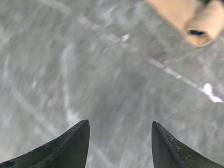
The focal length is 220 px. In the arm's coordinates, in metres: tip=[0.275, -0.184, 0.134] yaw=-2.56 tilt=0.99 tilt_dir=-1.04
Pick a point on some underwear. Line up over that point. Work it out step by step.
Underwear: pixel (179, 4)
Spot straight below the gripper: (117, 125)
Gap right in the picture ≈ 0.075 m
Gap up in the picture ≈ 0.153 m
Picture right, in the arm's axes = (cos(yaw), sin(yaw)) = (cos(-2.56), sin(-2.56)) = (-0.836, -0.549)
Picture up, in the arm's axes = (-sin(yaw), cos(yaw)) = (0.549, -0.836)
Move = gap right × picture right + gap up × picture up = 0.075 × (-0.836, -0.549) + 0.153 × (0.549, -0.836) = (0.021, -0.169) m
Target = tip + move = (0.275, -0.184) + (0.021, -0.169) = (0.296, -0.353) m
Distance to move = √(0.021² + (-0.169)²) = 0.170 m
Lined up already (within 0.02 m)? 0.170 ≥ 0.02, so no
